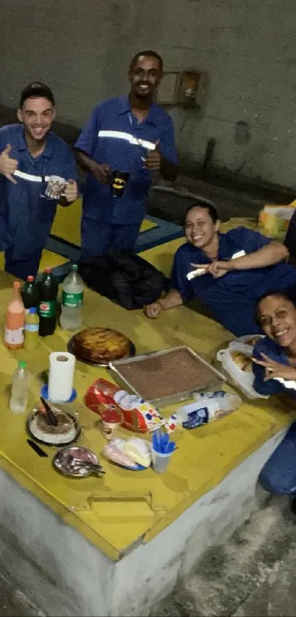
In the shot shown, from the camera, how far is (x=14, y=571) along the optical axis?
1.77m

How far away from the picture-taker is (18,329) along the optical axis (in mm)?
2180

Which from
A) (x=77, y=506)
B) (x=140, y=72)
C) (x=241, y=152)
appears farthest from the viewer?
(x=241, y=152)

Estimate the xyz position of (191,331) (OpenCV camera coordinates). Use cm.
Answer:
(19, 10, 251)

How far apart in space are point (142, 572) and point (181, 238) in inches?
93.4

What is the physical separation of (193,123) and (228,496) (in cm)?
501

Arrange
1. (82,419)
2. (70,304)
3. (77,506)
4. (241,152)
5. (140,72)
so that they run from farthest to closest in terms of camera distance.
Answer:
(241,152) > (140,72) > (70,304) > (82,419) > (77,506)

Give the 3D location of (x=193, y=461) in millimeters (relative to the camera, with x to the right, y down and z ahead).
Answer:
(139, 466, 1781)

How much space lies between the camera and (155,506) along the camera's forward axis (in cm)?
161

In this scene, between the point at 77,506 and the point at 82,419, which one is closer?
the point at 77,506

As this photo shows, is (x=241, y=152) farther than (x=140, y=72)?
Yes

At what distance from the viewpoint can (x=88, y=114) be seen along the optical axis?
712 cm

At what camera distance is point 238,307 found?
2.78m

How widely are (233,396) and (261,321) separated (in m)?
0.31

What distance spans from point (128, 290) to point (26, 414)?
3.06ft

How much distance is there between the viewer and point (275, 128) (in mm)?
5695

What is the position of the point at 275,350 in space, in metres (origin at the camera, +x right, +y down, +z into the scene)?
(0.47, 0.15, 2.15)

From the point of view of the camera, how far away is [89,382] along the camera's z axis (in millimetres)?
2082

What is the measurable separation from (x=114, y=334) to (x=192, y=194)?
3463 mm

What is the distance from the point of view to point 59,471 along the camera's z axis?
1672 mm

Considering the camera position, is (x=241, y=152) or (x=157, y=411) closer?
(x=157, y=411)

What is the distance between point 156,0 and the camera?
19.9 feet

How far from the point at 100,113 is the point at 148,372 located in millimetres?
1711
